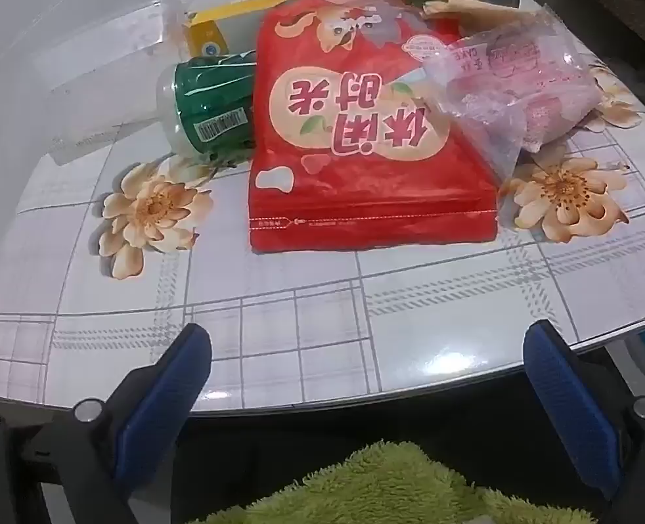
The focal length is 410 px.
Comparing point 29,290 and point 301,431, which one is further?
point 29,290

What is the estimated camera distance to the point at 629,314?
16.6 cm

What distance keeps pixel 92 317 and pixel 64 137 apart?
0.206 metres

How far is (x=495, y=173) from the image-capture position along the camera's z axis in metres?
0.204

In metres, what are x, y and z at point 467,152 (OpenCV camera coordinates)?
(0.079, -0.059, 0.206)

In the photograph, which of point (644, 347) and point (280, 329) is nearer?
point (280, 329)

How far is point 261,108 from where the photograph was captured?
8.91 inches

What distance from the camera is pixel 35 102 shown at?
13.12 inches

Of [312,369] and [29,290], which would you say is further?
[29,290]

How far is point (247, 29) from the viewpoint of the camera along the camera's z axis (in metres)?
0.286

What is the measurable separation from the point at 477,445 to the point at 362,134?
0.588 feet

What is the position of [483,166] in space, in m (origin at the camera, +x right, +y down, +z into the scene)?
(0.088, -0.052, 0.204)

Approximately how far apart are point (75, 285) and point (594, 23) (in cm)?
139.3

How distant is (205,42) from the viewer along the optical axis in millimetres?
297

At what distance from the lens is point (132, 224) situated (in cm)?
26.2

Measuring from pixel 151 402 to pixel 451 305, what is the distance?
0.151 meters

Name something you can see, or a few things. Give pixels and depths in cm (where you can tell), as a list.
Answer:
- red snack bag (367,142): 21.6 cm
- green bottle (213,109): 24.0 cm
- clear pink bag (511,89)

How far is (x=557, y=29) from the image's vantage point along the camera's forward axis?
0.200 metres
